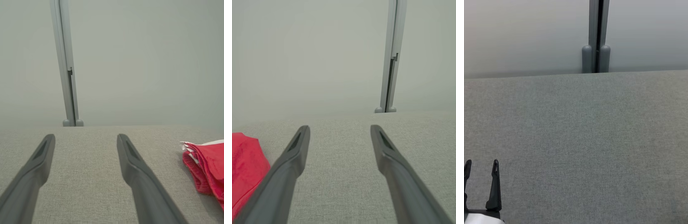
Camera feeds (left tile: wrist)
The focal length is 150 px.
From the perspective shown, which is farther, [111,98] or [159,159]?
[111,98]

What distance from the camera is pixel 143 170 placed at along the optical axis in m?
0.077

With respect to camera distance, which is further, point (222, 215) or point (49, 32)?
point (49, 32)

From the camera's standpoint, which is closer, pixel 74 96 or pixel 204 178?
pixel 204 178

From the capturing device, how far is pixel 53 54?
2.187 ft

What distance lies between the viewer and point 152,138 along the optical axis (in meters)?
0.413

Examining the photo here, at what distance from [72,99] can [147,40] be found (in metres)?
0.417

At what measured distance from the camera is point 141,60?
70.2 cm

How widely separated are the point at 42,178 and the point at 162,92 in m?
0.750

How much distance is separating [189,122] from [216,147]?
545 millimetres

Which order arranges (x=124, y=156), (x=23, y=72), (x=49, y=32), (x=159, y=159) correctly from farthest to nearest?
(x=23, y=72) > (x=49, y=32) > (x=159, y=159) > (x=124, y=156)

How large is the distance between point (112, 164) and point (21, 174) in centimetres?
25.7

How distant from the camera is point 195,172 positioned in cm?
27.9

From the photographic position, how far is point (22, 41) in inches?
24.84

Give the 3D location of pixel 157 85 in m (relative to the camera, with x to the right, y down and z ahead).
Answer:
(0.198, -0.119, 0.750)

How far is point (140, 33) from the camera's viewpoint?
65.9 centimetres

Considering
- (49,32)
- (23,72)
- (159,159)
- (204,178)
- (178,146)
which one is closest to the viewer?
(204,178)

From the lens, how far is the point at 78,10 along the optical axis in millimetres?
607

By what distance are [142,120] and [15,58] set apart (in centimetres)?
68.2

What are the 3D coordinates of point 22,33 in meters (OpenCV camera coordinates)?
(-0.382, -0.342, 0.618)

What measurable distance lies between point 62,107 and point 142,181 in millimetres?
752

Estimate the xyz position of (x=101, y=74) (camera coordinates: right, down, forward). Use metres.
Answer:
(-0.049, -0.170, 0.714)

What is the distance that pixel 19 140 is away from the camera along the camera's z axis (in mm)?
379
